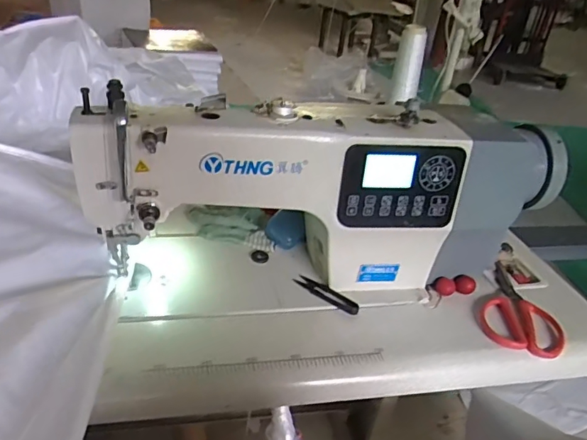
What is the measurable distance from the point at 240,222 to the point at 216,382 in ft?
1.007

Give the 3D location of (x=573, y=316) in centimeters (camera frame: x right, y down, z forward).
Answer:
(38.7, 13.4, 72.8)

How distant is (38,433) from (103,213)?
0.257 metres

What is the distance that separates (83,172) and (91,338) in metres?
0.179

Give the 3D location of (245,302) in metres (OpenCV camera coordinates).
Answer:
(-0.066, 0.112, 0.678)

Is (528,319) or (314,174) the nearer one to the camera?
(314,174)

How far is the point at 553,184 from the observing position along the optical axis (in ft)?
2.260

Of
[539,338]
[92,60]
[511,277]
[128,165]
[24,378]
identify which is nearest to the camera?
[24,378]

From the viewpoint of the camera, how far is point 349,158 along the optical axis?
0.591 m

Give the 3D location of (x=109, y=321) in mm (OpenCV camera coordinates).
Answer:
(-201, 111, 534)

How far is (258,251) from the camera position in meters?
0.747

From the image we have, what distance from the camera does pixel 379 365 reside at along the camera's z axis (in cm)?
60.2

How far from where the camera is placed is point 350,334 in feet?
2.065

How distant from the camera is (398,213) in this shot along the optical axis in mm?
636

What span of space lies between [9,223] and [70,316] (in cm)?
17.9

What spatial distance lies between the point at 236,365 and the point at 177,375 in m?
0.067

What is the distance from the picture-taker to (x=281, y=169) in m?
0.581

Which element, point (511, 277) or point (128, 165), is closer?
point (128, 165)

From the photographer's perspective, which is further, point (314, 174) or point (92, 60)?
point (92, 60)

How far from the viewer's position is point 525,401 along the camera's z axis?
61.75 inches

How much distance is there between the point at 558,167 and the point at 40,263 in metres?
0.672

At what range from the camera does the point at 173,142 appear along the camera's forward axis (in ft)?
1.739

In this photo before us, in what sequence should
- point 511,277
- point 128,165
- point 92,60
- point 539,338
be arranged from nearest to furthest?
point 128,165 → point 539,338 → point 511,277 → point 92,60
